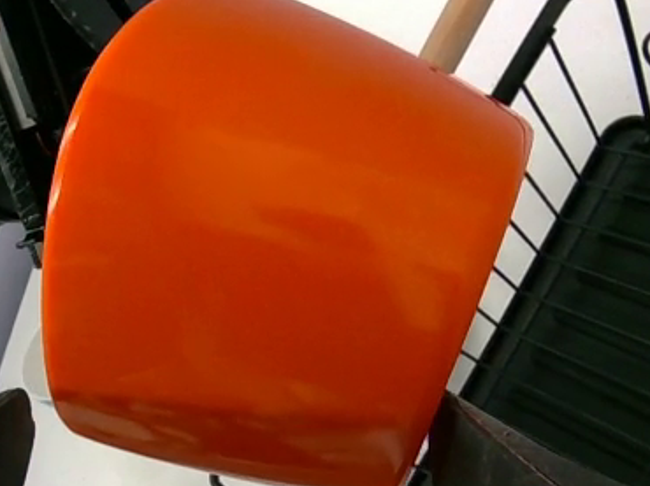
Side of the wooden handle with respect to the end effector: left or right? Right.
Identify whether the dish rack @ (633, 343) is left or right of the gripper in the image. Right.
Sideways adjustment for the orange bowl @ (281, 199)? Right: 1.1 cm.
Teleop check — nudging the hand 8 cm forward, would it still be short of the dish rack? Return a boolean. True
If the hand keeps moving straight where it points, how far until the fingertips are level with the wooden handle? 22.7 cm.
